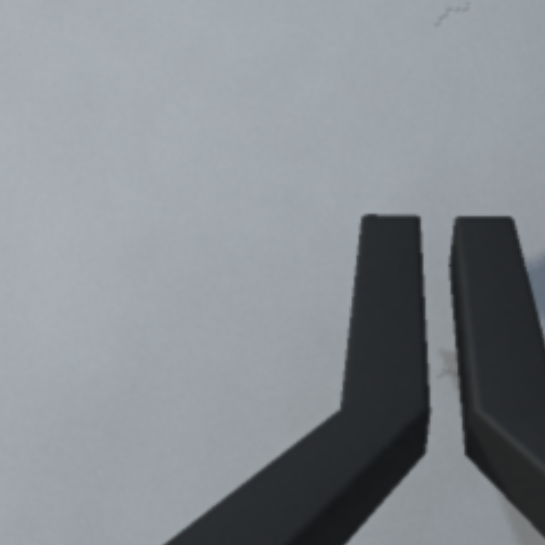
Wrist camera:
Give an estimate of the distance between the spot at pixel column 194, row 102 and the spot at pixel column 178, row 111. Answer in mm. 3 mm
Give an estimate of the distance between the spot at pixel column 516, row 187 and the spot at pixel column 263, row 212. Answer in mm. 41 mm
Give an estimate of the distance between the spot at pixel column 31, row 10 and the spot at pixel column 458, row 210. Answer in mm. 76 mm
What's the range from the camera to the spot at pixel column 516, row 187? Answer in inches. 5.3 in
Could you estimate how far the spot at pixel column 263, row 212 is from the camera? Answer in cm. 13.4 cm
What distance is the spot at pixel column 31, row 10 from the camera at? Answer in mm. 132 mm
